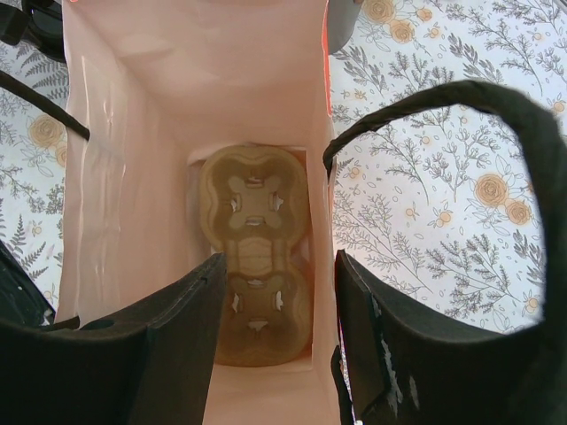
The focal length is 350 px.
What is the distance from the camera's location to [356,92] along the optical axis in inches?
16.41

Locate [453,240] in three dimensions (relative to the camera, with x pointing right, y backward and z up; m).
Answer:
(0.195, -0.399, -0.028)

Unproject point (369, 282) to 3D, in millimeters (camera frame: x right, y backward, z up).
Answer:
(27, -108, -21)

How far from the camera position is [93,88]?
0.166 metres

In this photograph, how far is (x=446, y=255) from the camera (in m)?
0.397

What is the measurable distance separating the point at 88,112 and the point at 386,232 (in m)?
0.323

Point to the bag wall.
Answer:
(327, 106)

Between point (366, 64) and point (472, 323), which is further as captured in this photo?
point (366, 64)

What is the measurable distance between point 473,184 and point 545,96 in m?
0.148

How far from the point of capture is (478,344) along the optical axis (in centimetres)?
4.2

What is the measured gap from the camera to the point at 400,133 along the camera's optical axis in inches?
16.23

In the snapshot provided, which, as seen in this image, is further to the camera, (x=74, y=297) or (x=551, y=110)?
(x=551, y=110)

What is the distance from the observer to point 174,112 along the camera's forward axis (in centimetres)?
24.9

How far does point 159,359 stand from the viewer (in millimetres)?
71

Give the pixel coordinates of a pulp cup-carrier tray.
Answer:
(255, 266)

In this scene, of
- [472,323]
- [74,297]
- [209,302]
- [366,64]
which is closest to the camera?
[209,302]

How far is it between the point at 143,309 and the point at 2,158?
43.5 cm

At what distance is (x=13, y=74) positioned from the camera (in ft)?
1.339

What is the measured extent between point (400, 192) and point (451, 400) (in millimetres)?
371
